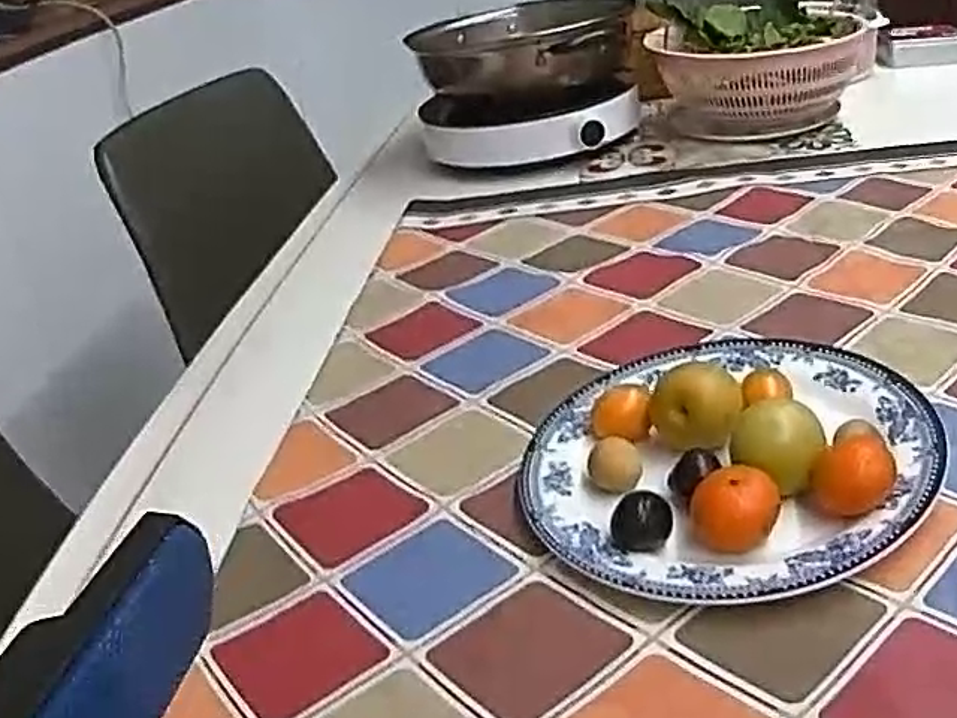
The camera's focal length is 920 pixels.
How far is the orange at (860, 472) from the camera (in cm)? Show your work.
Real size ≈ 4.3 cm
Edge pixels: (811, 497), (893, 457)
Apparent size = √((893 - 811)² + (497 - 457)²) = 91 px
Depth = focal length × real size / apparent size = 920 × 4.3 / 91 = 43.5 cm
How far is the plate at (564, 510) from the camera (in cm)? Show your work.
Real size ≈ 21.6 cm
Edge pixels: (521, 471), (944, 471)
Apparent size = 944 - 521 = 423 px
Depth = focal length × real size / apparent size = 920 × 21.6 / 423 = 47.0 cm
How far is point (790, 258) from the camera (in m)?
0.695
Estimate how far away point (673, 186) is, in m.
0.872
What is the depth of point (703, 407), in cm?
46.4
